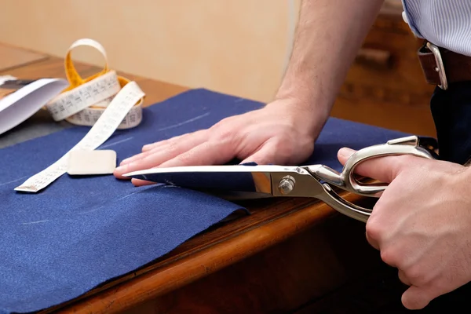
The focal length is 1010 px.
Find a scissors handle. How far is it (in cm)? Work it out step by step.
Pixel: (372, 153)
Opposite edges: (326, 181), (435, 140)
Apparent size = √((435 − 326)² + (181 − 140)²) = 116 px
Actual size ≈ 9.8 cm
Distance from the camera = focal length × actual size / apparent size = 1010 × 9.8 / 116 = 85.3 cm
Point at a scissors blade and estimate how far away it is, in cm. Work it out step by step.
Pixel: (220, 177)
Opposite edges: (125, 176), (308, 174)
Apparent size = √((308 − 125)² + (176 − 174)²) = 183 px
Actual size ≈ 15.9 cm
Distance from the camera = focal length × actual size / apparent size = 1010 × 15.9 / 183 = 87.8 cm
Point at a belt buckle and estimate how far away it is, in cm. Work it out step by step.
Pixel: (439, 65)
Opposite edges: (432, 43), (446, 89)
Apparent size = √((446 − 432)² + (89 − 43)²) = 48 px
Actual size ≈ 4.4 cm
Distance from the camera = focal length × actual size / apparent size = 1010 × 4.4 / 48 = 92.6 cm
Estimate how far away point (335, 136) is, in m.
1.087
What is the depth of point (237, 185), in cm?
88.4
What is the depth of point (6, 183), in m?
0.993
